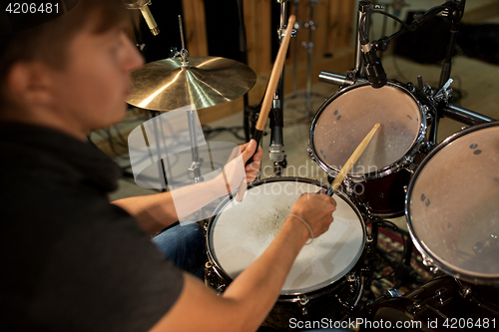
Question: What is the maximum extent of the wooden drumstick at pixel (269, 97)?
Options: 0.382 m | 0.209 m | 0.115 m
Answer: 0.382 m

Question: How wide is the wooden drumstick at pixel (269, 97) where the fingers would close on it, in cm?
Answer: 1.2 cm

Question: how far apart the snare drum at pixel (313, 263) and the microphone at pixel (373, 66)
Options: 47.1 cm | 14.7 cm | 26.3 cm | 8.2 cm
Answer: 47.1 cm

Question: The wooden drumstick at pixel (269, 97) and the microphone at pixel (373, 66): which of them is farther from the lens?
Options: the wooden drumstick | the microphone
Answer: the microphone

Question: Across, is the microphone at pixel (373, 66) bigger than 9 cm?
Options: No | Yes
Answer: No

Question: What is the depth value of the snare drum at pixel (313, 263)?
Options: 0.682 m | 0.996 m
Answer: 0.996 m

